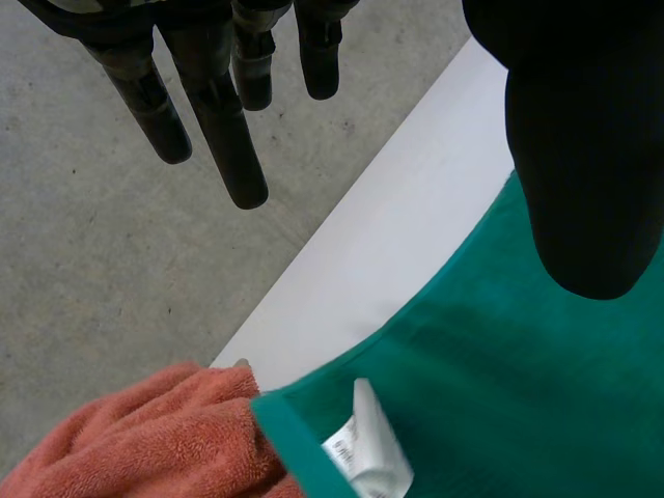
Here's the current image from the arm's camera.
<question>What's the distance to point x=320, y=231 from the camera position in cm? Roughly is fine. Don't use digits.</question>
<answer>Sixty-seven centimetres</answer>
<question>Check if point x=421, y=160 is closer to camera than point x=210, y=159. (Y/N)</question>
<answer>Y</answer>
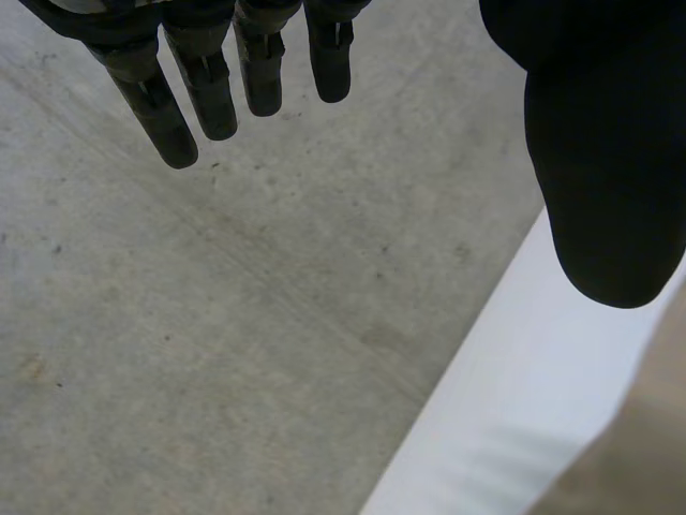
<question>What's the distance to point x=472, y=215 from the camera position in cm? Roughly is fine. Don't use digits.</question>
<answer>Sixty-five centimetres</answer>
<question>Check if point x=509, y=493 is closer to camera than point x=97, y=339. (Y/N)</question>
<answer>Y</answer>
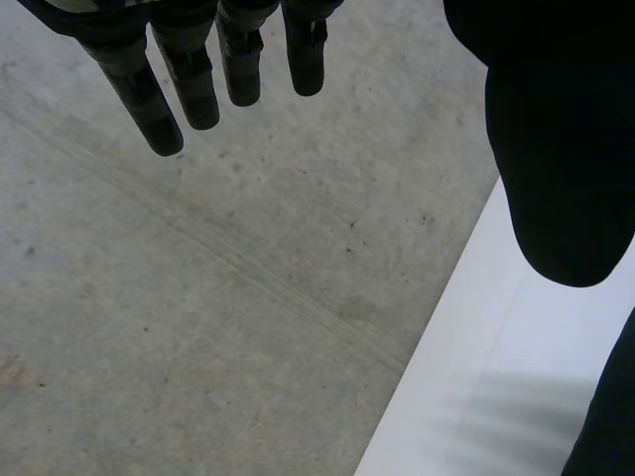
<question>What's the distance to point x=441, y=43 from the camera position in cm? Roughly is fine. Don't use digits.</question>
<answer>Seventy-one centimetres</answer>
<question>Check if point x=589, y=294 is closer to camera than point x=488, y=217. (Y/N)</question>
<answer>Y</answer>
